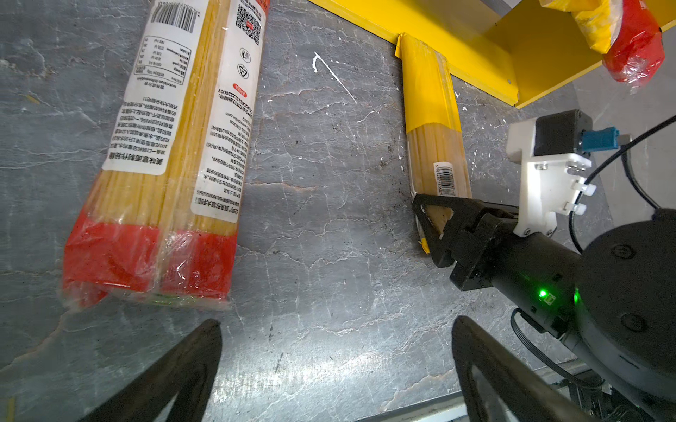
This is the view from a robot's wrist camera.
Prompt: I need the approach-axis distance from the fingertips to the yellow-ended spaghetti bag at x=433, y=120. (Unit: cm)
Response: 23 cm

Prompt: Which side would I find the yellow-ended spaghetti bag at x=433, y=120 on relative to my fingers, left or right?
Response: right

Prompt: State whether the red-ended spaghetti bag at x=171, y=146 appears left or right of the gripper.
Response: left

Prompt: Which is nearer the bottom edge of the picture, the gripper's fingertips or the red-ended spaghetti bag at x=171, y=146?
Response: the gripper's fingertips

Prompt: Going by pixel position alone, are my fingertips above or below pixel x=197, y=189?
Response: below

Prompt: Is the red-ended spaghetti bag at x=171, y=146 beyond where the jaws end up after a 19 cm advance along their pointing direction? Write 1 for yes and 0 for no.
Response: 0

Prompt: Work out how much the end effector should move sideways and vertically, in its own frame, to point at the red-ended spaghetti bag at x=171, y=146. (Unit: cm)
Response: left: 11 cm; up: 5 cm

